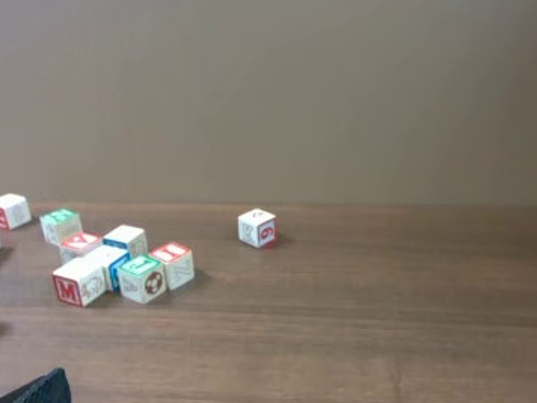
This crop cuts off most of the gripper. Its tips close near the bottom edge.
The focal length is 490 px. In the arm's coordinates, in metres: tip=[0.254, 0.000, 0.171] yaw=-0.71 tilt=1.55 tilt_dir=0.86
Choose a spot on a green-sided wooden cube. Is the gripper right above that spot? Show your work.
Green-sided wooden cube: at (141, 270)
Spot straight below the gripper: below the picture
Error right in the picture ≈ -0.144 m
Error up in the picture ≈ 0.297 m
Picture right, in the arm's axes = (cos(yaw), sin(yaw)) = (cos(-0.71), sin(-0.71)) = (0.758, -0.652)
Picture up, in the arm's axes = (-sin(yaw), cos(yaw)) = (0.652, 0.758)
Move = error right × picture right + error up × picture up = -0.144 × (0.758, -0.652) + 0.297 × (0.652, 0.758) = (0.084, 0.319) m
Goal = tip + move = (0.254, 0.000) + (0.084, 0.319) = (0.338, 0.319) m
Distance to move = √(0.084² + 0.319²) = 0.330 m
Lined up (within 0.02 m)? 0.330 ≥ 0.02, so no
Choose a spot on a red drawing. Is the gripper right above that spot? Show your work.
Red drawing: at (67, 289)
Spot straight below the gripper: below the picture
Error right in the picture ≈ -0.209 m
Error up in the picture ≈ 0.288 m
Picture right, in the arm's axes = (cos(yaw), sin(yaw)) = (cos(-0.71), sin(-0.71)) = (0.758, -0.652)
Picture up, in the arm's axes = (-sin(yaw), cos(yaw)) = (0.652, 0.758)
Move = error right × picture right + error up × picture up = -0.209 × (0.758, -0.652) + 0.288 × (0.652, 0.758) = (0.029, 0.355) m
Goal = tip + move = (0.254, 0.000) + (0.029, 0.355) = (0.283, 0.355) m
Distance to move = √(0.029² + 0.355²) = 0.356 m
Lined up (within 0.02 m)? 0.356 ≥ 0.02, so no
